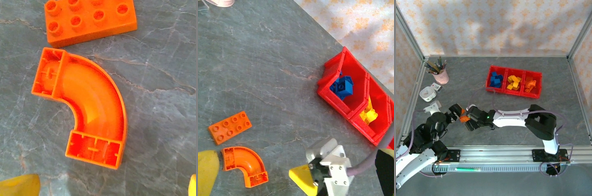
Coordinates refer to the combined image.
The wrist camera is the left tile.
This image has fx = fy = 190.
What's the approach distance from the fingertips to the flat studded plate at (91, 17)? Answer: 76 mm
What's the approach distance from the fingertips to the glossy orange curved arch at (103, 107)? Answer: 37 mm
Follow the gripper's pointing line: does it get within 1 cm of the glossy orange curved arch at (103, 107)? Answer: no
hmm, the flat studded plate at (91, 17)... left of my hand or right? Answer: left
